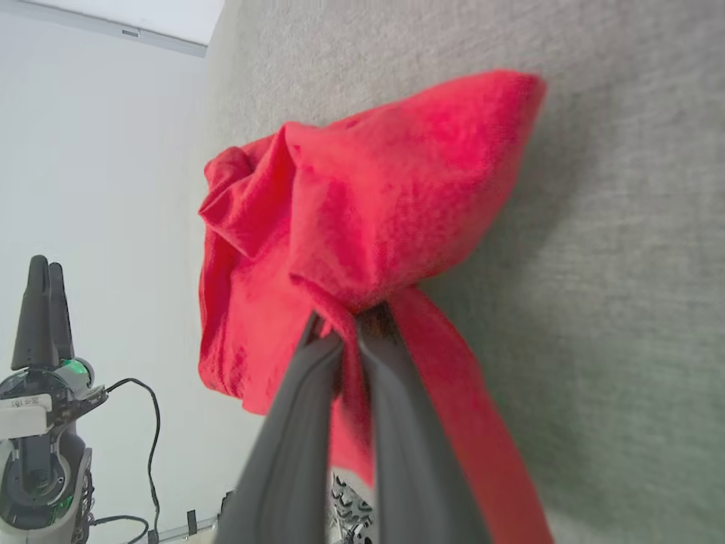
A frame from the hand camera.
Range to the surface at [545, 26]? Tell me briefly.

The surface at [545, 26] appears at a camera distance of 10.0 centimetres.

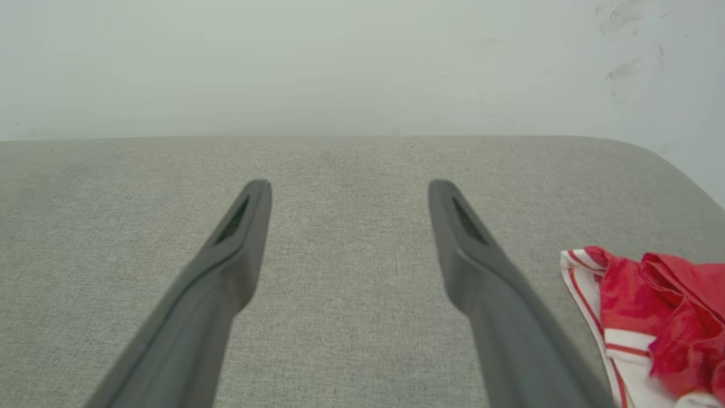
Range to the surface at [416, 303]? Tell me briefly.

The surface at [416, 303] appears at a camera distance of 29.0 centimetres.

